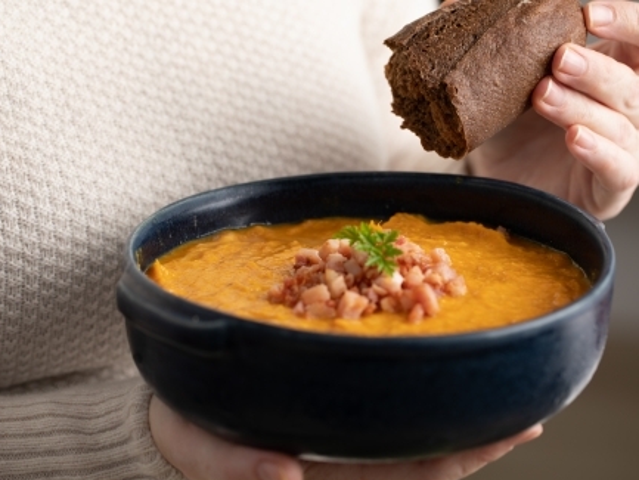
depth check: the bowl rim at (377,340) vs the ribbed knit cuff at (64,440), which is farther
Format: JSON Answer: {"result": "ribbed knit cuff"}
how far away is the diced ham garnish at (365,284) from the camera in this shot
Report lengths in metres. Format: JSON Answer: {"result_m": 0.497}
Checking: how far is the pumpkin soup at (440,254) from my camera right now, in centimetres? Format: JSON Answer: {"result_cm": 51.8}
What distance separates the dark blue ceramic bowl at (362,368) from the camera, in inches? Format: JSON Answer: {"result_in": 17.0}
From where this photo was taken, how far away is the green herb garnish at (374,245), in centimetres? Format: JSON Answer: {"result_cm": 50.4}
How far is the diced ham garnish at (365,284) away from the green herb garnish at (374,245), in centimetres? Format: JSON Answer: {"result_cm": 1.6}
